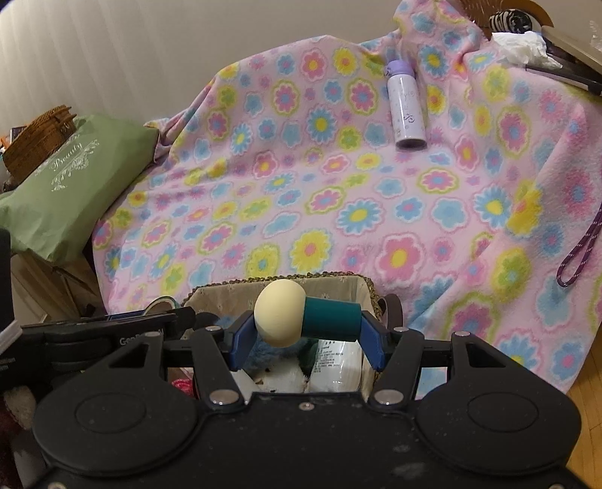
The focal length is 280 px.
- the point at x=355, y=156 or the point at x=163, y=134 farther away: the point at x=163, y=134
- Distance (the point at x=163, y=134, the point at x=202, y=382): 80 centimetres
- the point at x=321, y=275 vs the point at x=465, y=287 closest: the point at x=465, y=287
